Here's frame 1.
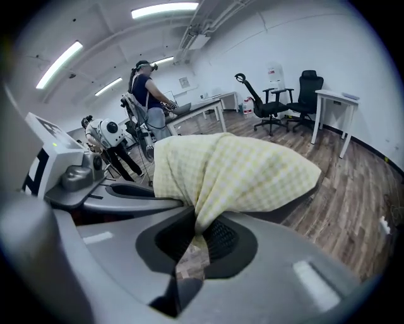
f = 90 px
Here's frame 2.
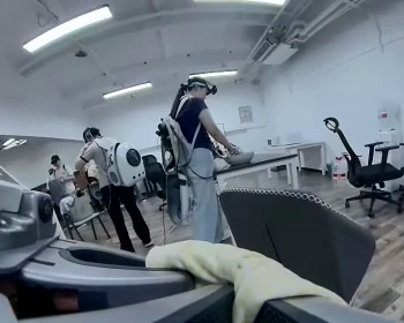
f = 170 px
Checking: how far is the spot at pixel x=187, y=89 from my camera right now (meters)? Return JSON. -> {"value_m": 1.46}
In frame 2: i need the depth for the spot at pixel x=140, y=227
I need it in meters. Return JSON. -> {"value_m": 1.92}
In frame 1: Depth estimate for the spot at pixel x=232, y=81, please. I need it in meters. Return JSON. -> {"value_m": 2.45}
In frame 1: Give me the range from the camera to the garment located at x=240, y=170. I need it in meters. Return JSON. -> {"value_m": 0.08}
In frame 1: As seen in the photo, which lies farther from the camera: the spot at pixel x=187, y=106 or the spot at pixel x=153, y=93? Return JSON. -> {"value": "spot at pixel x=187, y=106"}
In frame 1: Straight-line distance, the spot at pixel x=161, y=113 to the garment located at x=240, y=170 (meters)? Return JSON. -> {"value_m": 1.14}
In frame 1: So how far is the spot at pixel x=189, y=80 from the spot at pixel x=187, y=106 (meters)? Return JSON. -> {"value_m": 4.48}
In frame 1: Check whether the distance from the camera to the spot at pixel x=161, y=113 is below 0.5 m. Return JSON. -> {"value": false}
